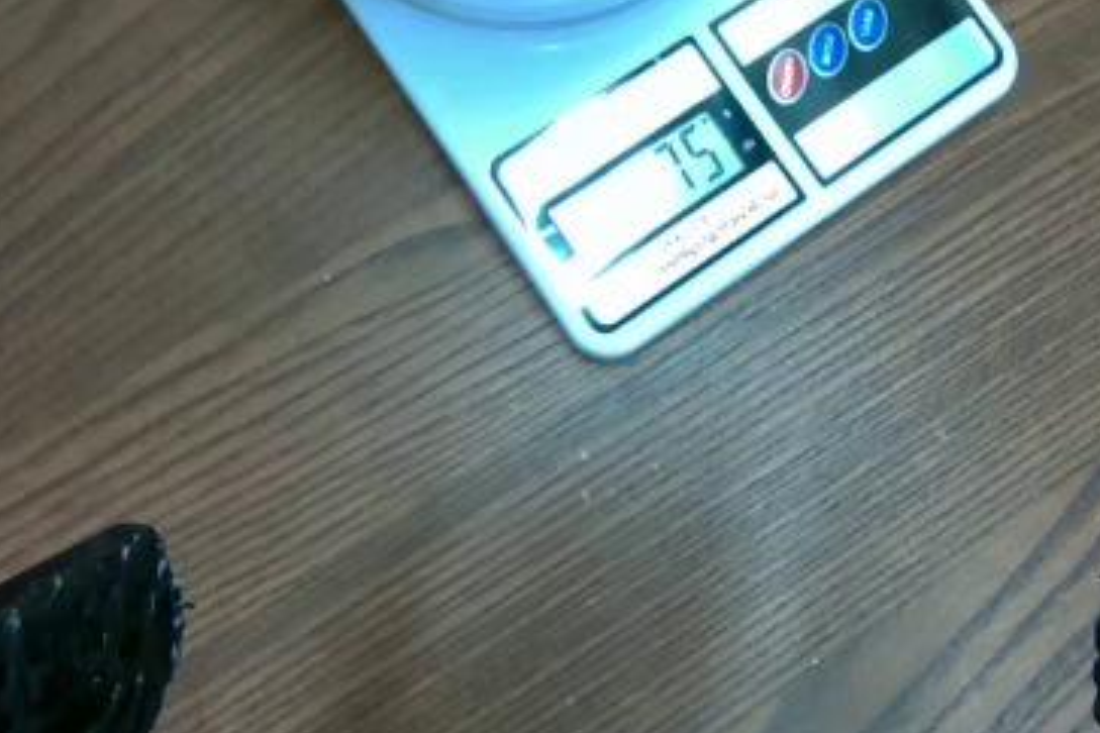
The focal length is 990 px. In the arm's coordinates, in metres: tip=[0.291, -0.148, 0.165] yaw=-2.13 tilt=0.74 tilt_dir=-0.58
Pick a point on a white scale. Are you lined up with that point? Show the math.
White scale: at (677, 77)
Going straight down, the gripper lands at: (641, 543)
Offset right in the picture ≈ 0.009 m
Offset up in the picture ≈ 0.123 m
Picture right, in the arm's axes = (cos(yaw), sin(yaw)) = (cos(-2.13), sin(-2.13)) = (-0.531, -0.848)
Picture up, in the arm's axes = (-sin(yaw), cos(yaw)) = (0.848, -0.531)
Move = offset right · picture right + offset up · picture up = 0.009 · (-0.531, -0.848) + 0.123 · (0.848, -0.531) = (0.100, -0.073) m
Target = tip + move = (0.291, -0.148) + (0.100, -0.073) = (0.391, -0.221) m
Distance to move = √(0.100² + (-0.073)²) = 0.124 m
Lined up (within 0.02 m)? 0.124 ≥ 0.02, so no
